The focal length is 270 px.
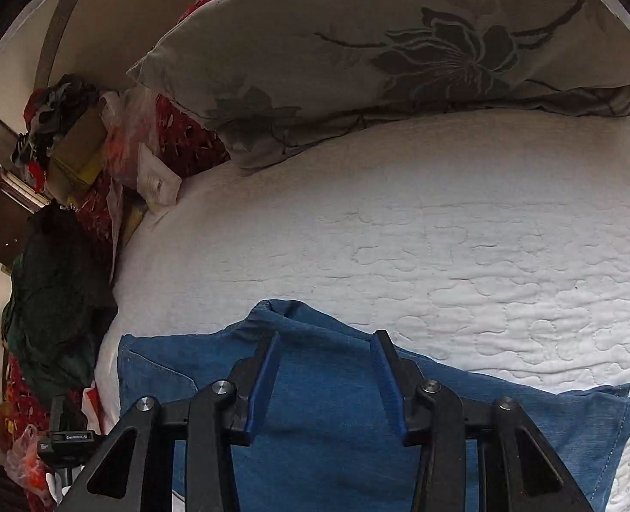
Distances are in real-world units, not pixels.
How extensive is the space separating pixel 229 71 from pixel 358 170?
0.19m

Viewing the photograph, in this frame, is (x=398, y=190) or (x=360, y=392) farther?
(x=398, y=190)

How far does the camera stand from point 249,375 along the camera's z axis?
0.08m

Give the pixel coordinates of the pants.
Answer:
(329, 402)

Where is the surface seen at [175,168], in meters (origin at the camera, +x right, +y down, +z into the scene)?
(-0.340, -0.216, 0.558)

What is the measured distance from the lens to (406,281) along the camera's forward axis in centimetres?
19.2

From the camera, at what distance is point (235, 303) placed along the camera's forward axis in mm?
276

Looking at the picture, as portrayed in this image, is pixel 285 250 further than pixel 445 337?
Yes

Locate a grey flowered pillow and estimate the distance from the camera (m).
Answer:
(402, 57), 0.193 m

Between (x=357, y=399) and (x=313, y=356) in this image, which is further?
(x=313, y=356)

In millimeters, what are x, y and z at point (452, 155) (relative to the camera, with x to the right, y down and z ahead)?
(133, -99, 223)

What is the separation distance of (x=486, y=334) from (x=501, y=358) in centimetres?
2.0

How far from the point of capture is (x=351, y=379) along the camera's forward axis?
160mm

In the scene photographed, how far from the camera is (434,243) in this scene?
19.3 centimetres

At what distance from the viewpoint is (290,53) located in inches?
8.34

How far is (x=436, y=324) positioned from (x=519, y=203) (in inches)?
4.83

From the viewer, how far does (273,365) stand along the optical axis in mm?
97

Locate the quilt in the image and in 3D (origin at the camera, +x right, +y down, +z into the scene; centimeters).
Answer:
[488,251], at (12.9, -0.5, 16.8)

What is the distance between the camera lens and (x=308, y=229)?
0.885ft

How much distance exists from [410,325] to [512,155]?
0.619 feet
